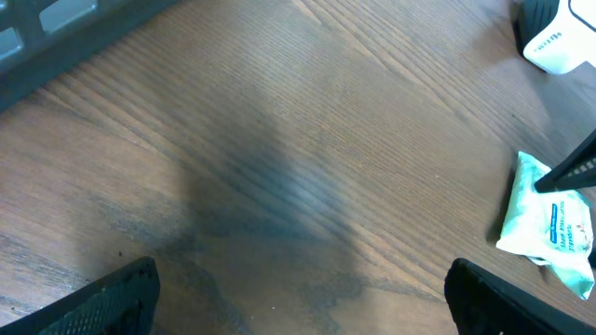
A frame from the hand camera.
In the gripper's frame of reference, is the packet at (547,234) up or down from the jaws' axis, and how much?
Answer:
down: 0.083 m
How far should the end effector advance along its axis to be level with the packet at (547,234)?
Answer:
approximately 0.124 m
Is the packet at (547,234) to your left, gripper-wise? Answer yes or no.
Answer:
no
